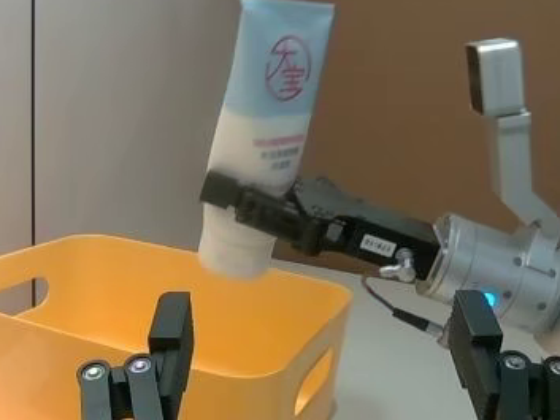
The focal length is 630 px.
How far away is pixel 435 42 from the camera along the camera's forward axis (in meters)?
0.871

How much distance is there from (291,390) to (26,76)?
0.383m

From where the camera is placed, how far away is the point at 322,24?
0.356 meters

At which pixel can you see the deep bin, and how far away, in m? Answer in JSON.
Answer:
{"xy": [129, 320], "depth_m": 0.642}

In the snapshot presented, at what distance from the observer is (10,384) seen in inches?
17.90

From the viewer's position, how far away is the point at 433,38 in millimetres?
871

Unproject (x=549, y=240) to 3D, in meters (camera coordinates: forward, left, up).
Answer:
(0.376, -0.165, -0.018)

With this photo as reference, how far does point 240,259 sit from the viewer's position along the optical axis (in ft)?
1.317

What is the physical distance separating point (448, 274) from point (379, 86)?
1.918 ft

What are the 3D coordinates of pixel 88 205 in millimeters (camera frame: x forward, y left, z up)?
(697, 212, 6)

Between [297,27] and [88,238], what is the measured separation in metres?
0.378

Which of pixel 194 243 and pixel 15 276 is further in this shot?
pixel 194 243

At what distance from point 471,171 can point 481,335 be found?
756 millimetres

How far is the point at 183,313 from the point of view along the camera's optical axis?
0.178m

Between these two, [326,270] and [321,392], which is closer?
[321,392]

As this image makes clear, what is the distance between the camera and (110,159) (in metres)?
0.720

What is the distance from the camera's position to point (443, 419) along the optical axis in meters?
0.570

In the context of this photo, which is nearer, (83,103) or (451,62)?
(83,103)
